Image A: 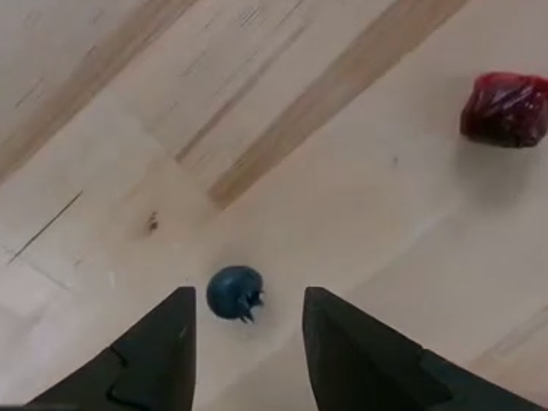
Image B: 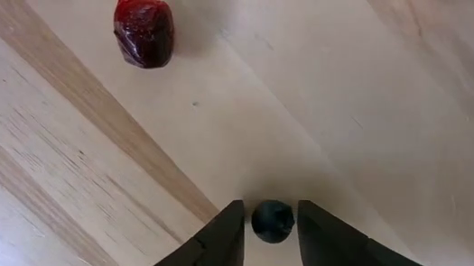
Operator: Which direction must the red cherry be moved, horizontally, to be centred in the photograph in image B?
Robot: right
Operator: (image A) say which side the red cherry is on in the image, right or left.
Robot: right
